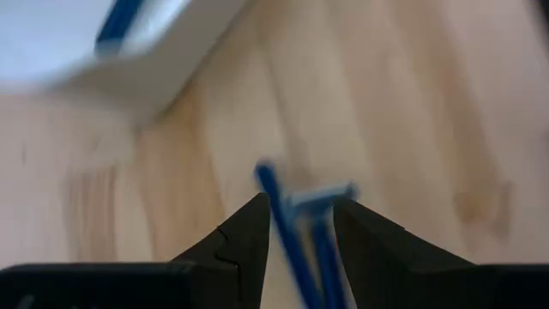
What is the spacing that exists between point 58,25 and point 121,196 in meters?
0.111

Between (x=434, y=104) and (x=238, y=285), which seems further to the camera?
(x=434, y=104)

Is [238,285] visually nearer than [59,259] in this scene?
Yes

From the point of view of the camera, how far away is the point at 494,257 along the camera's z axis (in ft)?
0.536

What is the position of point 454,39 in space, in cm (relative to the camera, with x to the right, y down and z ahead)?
(11.5, -7.7, 17.8)

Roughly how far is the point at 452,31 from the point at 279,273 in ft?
0.613

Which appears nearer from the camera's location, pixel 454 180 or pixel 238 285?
pixel 238 285

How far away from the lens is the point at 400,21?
0.177 m

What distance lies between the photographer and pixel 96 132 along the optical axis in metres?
0.159

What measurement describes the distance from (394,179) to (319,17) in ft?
0.363

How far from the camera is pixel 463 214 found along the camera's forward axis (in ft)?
0.542

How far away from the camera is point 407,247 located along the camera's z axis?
6.5 cm

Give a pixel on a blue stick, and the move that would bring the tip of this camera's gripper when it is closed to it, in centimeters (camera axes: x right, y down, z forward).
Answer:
(287, 236), offset (-0.4, 2.4, 4.1)

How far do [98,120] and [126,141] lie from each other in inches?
0.82

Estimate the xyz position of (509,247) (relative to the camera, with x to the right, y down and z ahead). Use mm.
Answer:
(139, 54, 165)

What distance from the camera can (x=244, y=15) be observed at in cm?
17.2

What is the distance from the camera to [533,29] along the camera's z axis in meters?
0.182

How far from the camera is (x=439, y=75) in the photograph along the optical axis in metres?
0.175
